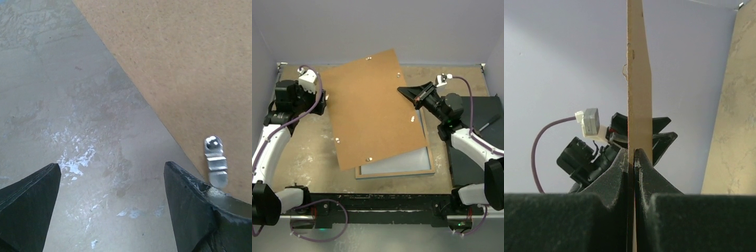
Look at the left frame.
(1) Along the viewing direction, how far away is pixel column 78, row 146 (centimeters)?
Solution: I'd estimate 35.8 cm.
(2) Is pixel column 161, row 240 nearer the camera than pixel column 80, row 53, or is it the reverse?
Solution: I'd say pixel column 161, row 240.
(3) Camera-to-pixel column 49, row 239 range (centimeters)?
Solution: Roughly 32.7 cm.
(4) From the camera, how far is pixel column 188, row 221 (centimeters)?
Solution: 9.8 cm from the camera.
